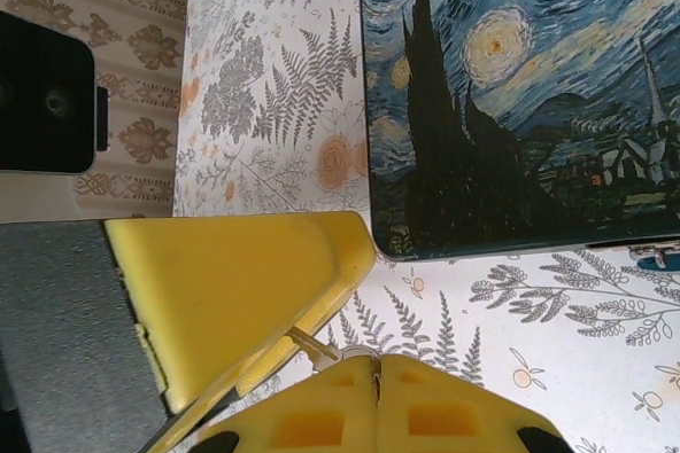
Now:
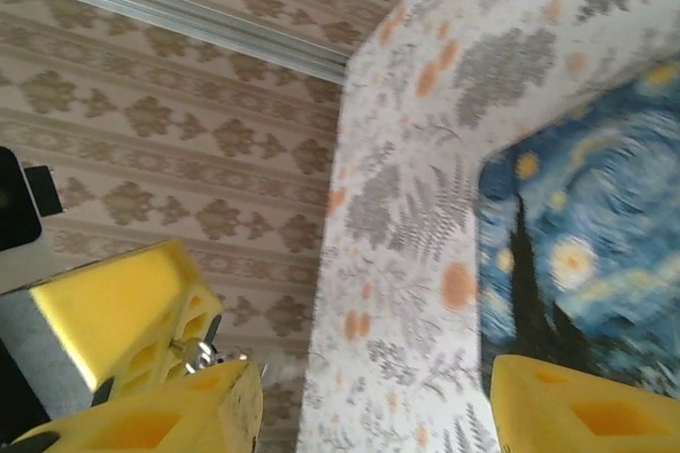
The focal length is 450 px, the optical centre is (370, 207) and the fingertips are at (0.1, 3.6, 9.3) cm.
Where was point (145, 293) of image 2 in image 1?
out of view
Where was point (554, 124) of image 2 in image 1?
out of view
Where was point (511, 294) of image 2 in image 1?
[408, 112]
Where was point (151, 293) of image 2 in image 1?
out of view
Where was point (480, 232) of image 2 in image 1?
[367, 47]
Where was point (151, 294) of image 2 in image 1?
out of view
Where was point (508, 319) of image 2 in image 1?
[405, 145]
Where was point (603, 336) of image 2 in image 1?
[541, 128]
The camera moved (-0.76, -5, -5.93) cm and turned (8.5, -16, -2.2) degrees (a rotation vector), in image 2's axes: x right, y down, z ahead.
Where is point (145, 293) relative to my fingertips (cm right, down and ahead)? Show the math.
Match in image 1: out of view, so can't triangulate
Estimated depth ≈ 13.0 cm
Right of the camera = (x − centre x) × depth / focal length = (145 − 370) × 13.0 / 450 = -6.5 cm
Down from the camera = (y − centre y) × depth / focal length = (293 − 207) × 13.0 / 450 = 2.5 cm
Offset = (right, down, depth) − fingertips = (-6.5, 2.5, 13.0) − (0.1, 3.6, 9.3) = (-6.6, -1.1, 3.7) cm
If I closed now, would that point be between the fingertips? no
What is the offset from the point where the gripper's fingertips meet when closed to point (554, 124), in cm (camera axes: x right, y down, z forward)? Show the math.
Match in image 1: out of view, so can't triangulate
Estimated depth ≈ 20.6 cm
Right of the camera = (x − centre x) × depth / focal length = (554 − 370) × 20.6 / 450 = 8.4 cm
Down from the camera = (y − centre y) × depth / focal length = (124 − 207) × 20.6 / 450 = -3.8 cm
Offset = (right, down, depth) − fingertips = (8.4, -3.8, 20.6) − (0.1, 3.6, 9.3) = (8.3, -7.4, 11.3) cm
If I closed now, would that point be between the fingertips? no
